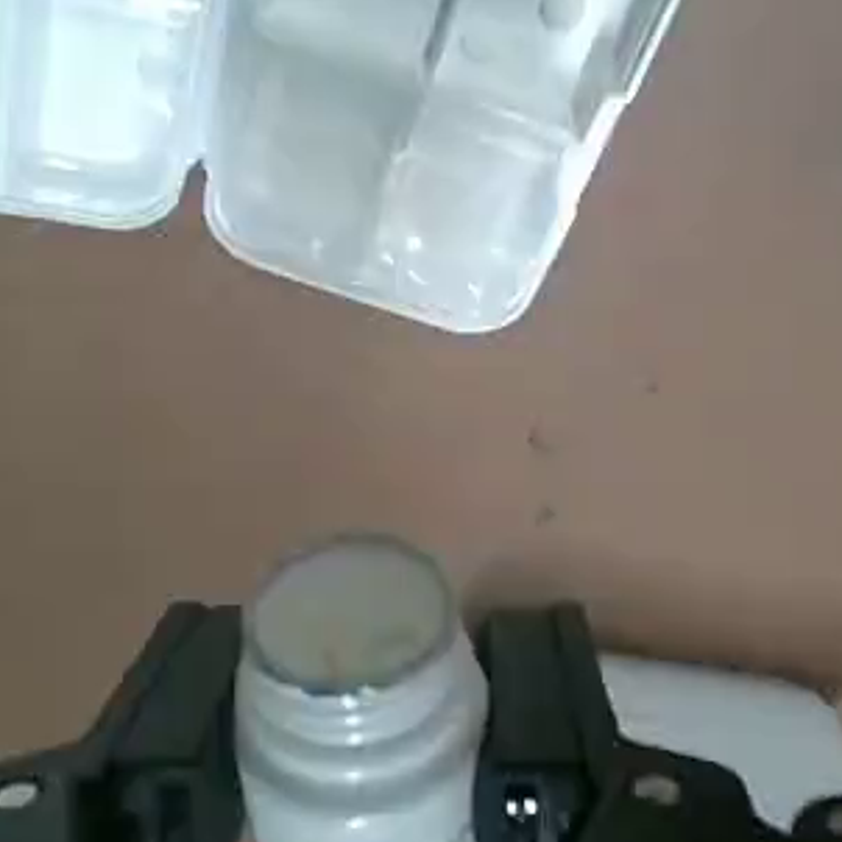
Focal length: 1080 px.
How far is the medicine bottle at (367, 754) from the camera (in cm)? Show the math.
True span ≈ 2.6 cm
Edge pixels: (238, 756), (478, 753)
Span in the image = √((478 − 238)² + (756 − 753)²) = 240 px
Depth = focal length × true span / span in the image = 1080 × 2.6 / 240 = 11.7 cm
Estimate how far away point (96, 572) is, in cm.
35.6
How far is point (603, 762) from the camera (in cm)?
10.7
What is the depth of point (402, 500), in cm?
32.9
